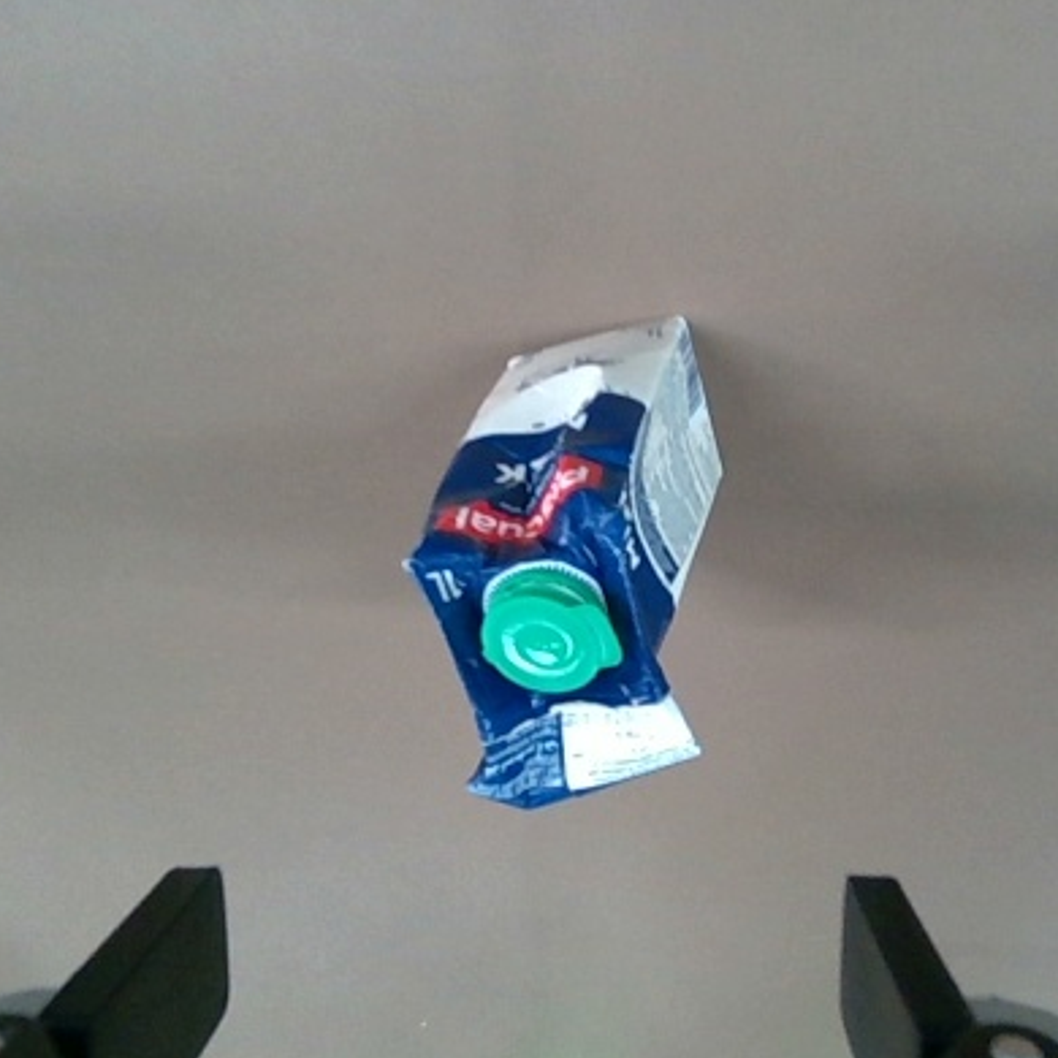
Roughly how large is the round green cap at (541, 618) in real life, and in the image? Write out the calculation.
Actual size ≈ 3.4 cm
Edge pixels: (522, 564), (566, 689)
Apparent size = √((566 − 522)² + (689 − 564)²) = 133 px
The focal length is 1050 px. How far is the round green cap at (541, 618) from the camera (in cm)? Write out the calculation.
Depth = focal length × actual size / apparent size = 1050 × 3.4 / 133 = 26.8 cm
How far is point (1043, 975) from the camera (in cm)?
53.6
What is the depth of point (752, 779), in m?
0.507
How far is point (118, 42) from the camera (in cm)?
39.7
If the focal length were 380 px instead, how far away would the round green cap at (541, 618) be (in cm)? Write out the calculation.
Depth = focal length × actual size / apparent size = 380 × 3.4 / 133 = 9.7 cm
